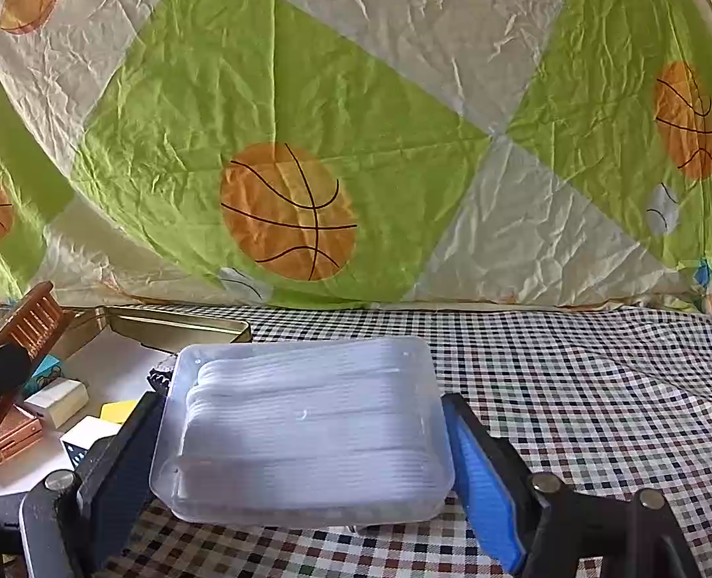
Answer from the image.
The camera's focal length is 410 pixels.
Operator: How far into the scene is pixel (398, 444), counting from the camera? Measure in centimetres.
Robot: Judging by eye, pixel (398, 444) is 9.8cm from the camera.
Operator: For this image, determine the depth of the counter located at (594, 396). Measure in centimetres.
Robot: Relative to the camera, the counter located at (594, 396) sits at a depth of 30.2cm.
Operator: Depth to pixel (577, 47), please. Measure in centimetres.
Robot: The depth at pixel (577, 47) is 36.9cm.
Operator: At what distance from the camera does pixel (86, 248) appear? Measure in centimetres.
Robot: The distance between the lens and pixel (86, 248) is 48.4cm.
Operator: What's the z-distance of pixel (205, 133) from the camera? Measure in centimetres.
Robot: From the viewpoint of this photo, pixel (205, 133) is 41.6cm away.
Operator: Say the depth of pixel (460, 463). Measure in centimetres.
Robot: From the lens, pixel (460, 463) is about 9.5cm away.
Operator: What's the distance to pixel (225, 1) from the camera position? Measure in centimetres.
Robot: From the lens, pixel (225, 1) is about 36.7cm away.
